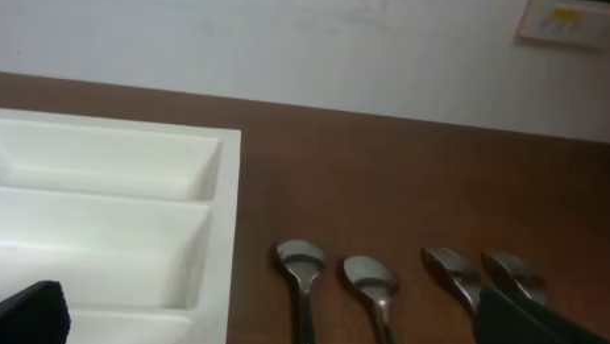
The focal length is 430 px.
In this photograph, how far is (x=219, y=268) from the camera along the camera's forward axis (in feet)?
0.87

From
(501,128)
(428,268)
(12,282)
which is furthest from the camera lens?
(501,128)

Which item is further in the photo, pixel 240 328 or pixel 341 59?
pixel 341 59

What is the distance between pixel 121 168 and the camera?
40.2 centimetres

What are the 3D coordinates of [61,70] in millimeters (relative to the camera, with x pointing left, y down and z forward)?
(351, -145, 576)

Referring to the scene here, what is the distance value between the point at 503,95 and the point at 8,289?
64.7cm

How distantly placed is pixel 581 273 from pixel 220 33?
1.588 feet

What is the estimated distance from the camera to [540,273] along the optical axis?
0.40 m

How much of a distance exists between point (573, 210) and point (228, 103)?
1.440 feet

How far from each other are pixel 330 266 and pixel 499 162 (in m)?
0.33

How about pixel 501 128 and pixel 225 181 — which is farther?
pixel 501 128

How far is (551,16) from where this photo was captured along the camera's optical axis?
0.59 metres

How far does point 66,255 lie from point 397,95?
486 millimetres

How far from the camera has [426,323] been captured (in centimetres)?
32.5

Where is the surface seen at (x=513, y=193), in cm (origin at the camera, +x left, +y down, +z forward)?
(-23.6, 2.3, 51.2)

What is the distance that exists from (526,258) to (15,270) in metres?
0.42

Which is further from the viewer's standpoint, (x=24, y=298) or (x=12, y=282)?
(x=12, y=282)

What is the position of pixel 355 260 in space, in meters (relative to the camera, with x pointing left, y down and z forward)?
(-0.040, 0.073, 0.364)

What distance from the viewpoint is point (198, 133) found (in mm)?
397

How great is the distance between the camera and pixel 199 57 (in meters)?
0.58

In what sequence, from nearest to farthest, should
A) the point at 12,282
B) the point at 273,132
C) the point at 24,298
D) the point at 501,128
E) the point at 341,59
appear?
the point at 24,298, the point at 12,282, the point at 273,132, the point at 341,59, the point at 501,128

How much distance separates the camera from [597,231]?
0.47 m

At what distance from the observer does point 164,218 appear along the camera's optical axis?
1.029 ft
